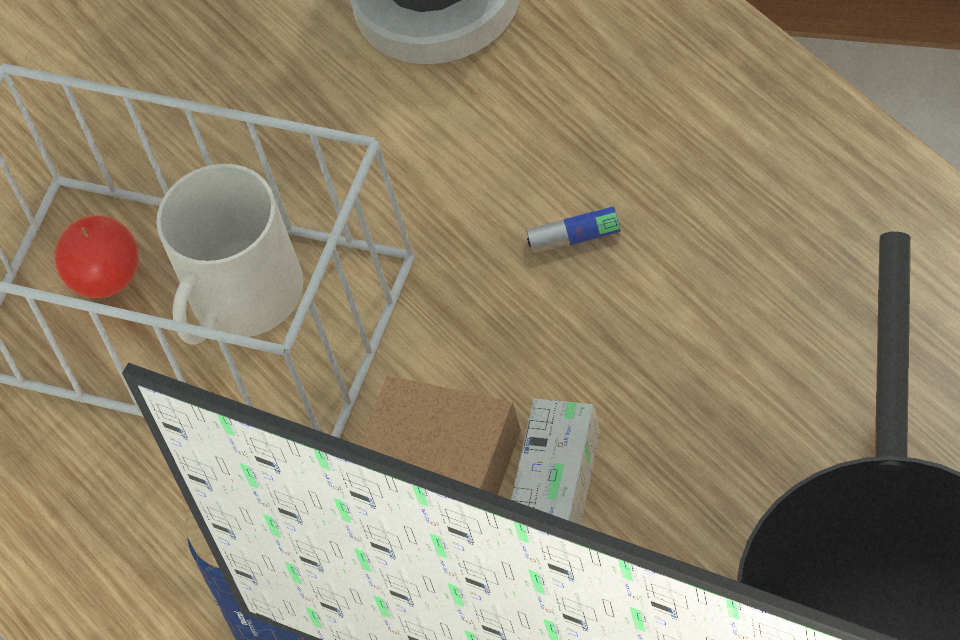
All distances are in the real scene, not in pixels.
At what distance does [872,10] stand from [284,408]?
130.0cm

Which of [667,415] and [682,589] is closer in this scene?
[682,589]

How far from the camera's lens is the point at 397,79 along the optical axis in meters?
2.357

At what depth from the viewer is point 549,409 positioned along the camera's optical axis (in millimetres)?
2121

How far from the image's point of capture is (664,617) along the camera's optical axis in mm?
1645

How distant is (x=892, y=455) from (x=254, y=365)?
20.68 inches

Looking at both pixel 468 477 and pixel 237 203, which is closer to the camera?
pixel 468 477

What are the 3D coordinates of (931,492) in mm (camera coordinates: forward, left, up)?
(1995, -311, -119)

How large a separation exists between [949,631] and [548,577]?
0.454 metres

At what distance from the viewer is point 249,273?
218.0cm

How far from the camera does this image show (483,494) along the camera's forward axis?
5.350ft

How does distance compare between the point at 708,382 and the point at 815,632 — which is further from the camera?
the point at 708,382

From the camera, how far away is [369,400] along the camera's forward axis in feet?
7.211

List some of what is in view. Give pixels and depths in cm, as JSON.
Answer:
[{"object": "mug", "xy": [222, 229], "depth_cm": 227.2}]

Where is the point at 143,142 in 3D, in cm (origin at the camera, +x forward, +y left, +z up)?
(224.3, 26.0, 13.7)

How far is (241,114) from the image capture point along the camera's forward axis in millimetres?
2159

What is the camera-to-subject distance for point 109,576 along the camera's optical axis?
7.058 feet

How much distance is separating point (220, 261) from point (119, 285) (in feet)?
0.440
